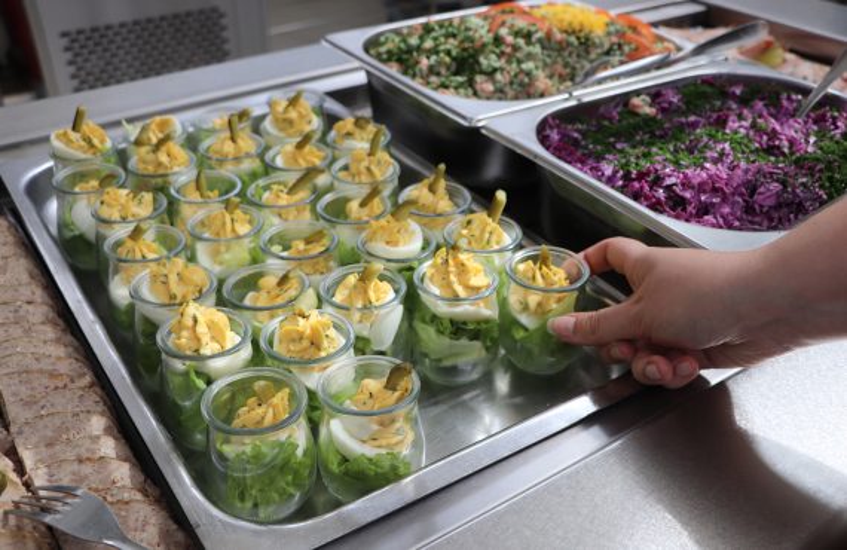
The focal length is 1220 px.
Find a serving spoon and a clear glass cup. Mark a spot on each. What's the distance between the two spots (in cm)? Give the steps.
Serving spoon: pixel (681, 57), depth ≈ 112.8 cm
Clear glass cup: pixel (257, 452), depth ≈ 68.7 cm
Offset across the image ≈ 45.0 cm
Depth offset = 112.8 − 68.7 = 44.1 cm
Distance = √(offset across the image² + depth offset²) = √(45.0² + 44.1²) = 63.0 cm
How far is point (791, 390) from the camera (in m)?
0.790
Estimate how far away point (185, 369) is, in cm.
74.5
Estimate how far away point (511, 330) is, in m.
0.810
